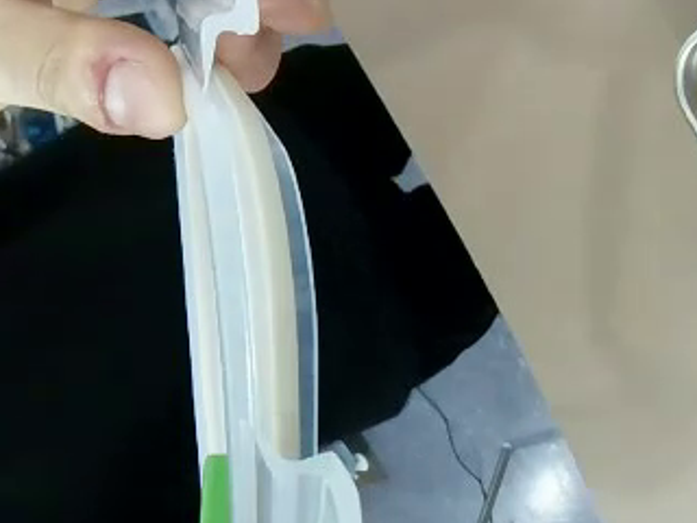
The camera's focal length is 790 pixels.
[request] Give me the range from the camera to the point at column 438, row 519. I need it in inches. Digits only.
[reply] 83.6
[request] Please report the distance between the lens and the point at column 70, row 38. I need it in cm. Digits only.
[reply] 15.0
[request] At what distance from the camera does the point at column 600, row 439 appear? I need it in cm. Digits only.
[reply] 54.1
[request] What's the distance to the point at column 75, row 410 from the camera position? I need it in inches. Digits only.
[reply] 19.1
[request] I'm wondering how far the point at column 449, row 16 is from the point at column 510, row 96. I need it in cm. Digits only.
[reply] 6.5
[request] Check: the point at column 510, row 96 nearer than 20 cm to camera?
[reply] no
